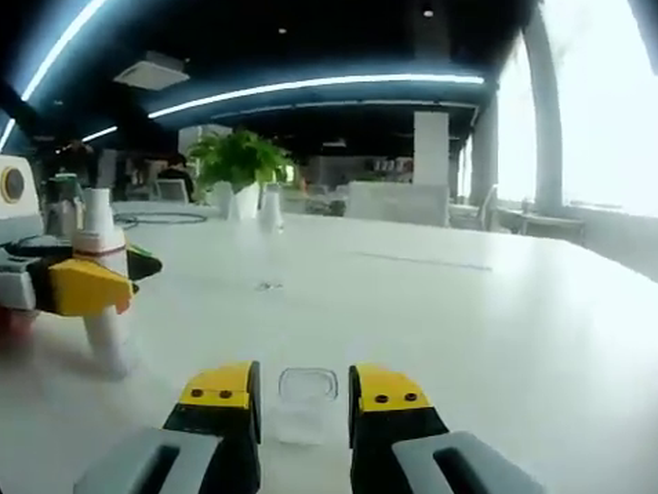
The pump bottle at (105, 336) and the point at (451, 87): which of them is farther from the lens?
The point at (451, 87)
distance from camera to the point at (453, 111), in m?
4.5 metres
What is the distance between the camera and the point at (555, 276), in m?
0.4 metres
